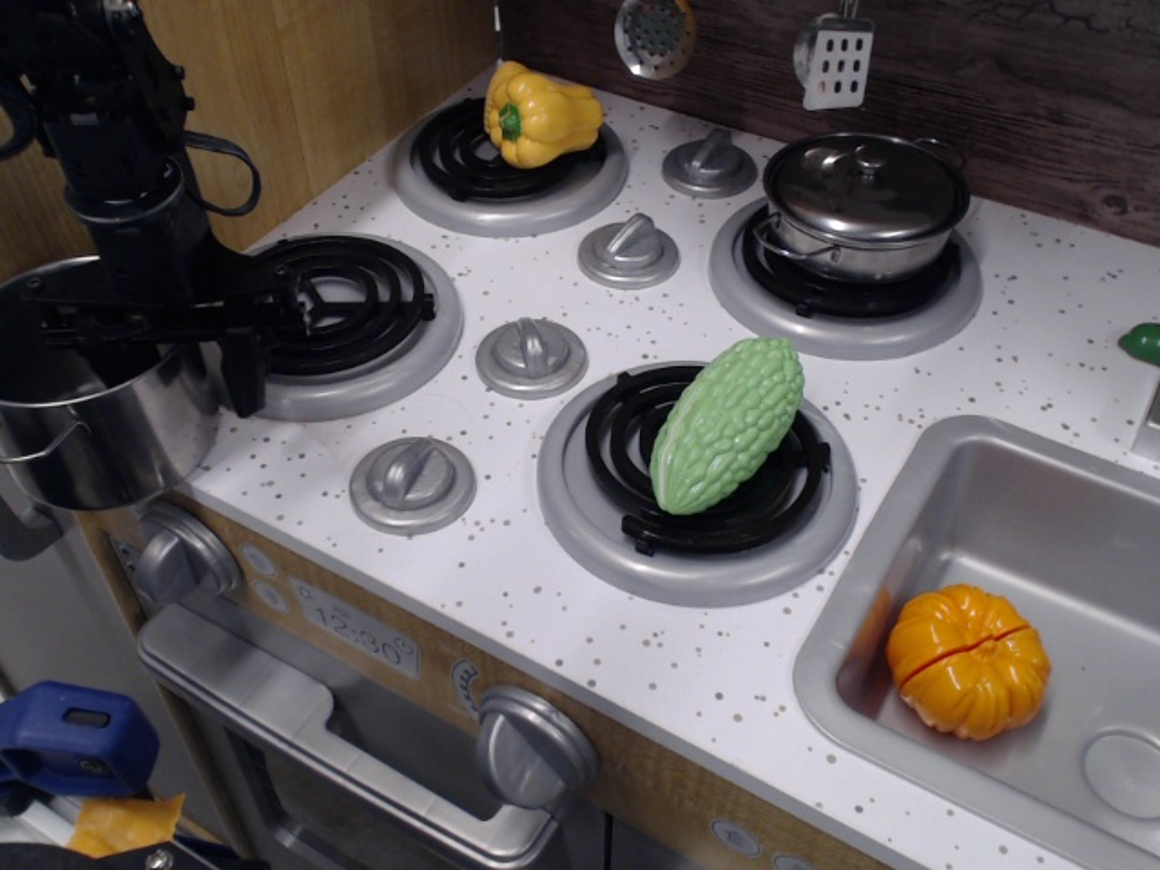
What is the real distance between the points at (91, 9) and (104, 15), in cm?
0.9
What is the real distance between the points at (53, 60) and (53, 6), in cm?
2.6
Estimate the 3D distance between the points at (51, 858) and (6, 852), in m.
0.011
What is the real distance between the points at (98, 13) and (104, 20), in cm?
0.4
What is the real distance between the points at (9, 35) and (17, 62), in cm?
2.4
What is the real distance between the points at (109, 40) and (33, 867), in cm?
23.0
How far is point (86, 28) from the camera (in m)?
0.312
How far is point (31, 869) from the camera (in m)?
0.254
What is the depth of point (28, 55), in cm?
31.9
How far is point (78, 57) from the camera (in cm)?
32.3
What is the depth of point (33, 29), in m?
0.299
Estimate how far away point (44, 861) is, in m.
0.256
